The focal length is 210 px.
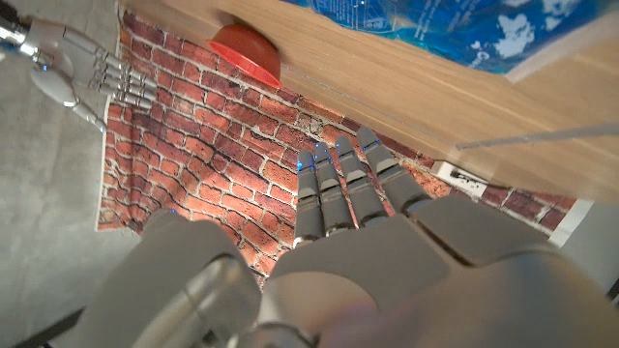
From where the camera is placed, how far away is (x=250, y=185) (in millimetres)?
817

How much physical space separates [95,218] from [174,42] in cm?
91.4

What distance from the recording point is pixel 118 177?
101.6 centimetres

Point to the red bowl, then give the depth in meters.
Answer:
(248, 48), 0.381 meters

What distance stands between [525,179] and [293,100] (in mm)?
677

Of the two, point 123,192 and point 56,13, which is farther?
point 123,192

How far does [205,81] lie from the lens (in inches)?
35.93

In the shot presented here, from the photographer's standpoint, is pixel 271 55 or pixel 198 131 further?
pixel 198 131

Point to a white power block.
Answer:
[465, 179]

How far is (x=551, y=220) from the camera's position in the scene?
0.624 m

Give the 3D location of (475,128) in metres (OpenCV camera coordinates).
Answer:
(0.265, -0.074, 0.334)

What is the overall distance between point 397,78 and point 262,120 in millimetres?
610

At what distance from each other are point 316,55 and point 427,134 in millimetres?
304

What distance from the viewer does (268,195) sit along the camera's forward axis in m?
0.822

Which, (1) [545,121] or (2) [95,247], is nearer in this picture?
(1) [545,121]

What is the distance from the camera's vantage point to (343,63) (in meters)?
0.343

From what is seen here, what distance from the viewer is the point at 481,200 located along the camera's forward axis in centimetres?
67.7

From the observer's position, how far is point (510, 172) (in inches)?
17.94

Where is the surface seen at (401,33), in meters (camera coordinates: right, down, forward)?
(0.088, -0.122, 0.195)
